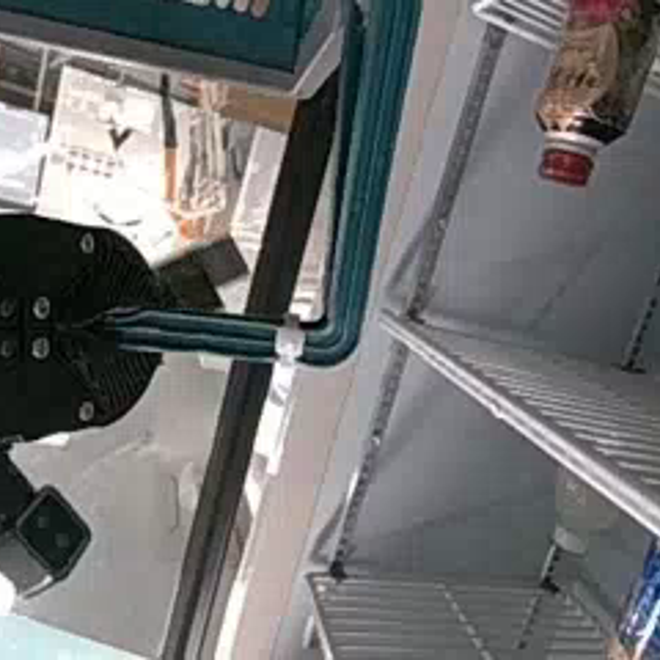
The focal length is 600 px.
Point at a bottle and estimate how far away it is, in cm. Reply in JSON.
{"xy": [603, 59], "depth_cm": 39.9}
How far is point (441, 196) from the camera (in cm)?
58.0
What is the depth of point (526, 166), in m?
0.601
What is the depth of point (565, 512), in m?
0.540
